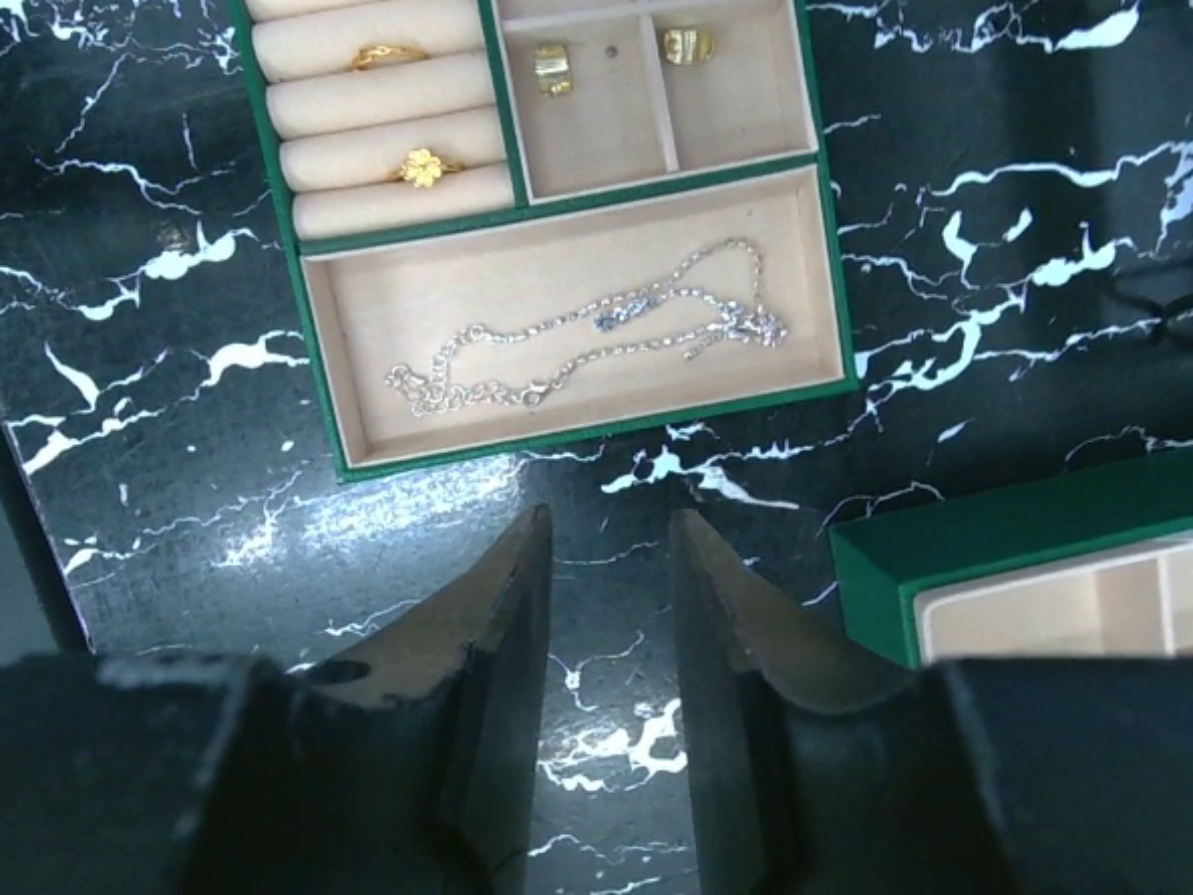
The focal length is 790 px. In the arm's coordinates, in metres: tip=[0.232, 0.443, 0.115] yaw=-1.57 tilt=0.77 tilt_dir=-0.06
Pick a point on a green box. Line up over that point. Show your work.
Green box: at (697, 190)
Going straight down, the gripper lands at: (593, 449)
Error right in the image ≈ 0.030 m
Error up in the image ≈ 0.077 m
Image right, in the arm's axes = (cos(yaw), sin(yaw)) = (cos(-1.57), sin(-1.57)) = (0.001, -1.000)
Image up, in the arm's axes = (-sin(yaw), cos(yaw)) = (1.000, 0.001)
Move = error right × image right + error up × image up = 0.030 × (0.001, -1.000) + 0.077 × (1.000, 0.001) = (0.077, -0.030) m
New position = tip + move = (0.232, 0.443) + (0.077, -0.030) = (0.309, 0.413) m
Distance to move = √(0.077² + (-0.030)²) = 0.083 m
Lined up already (within 0.02 m)? 0.083 ≥ 0.02, so no
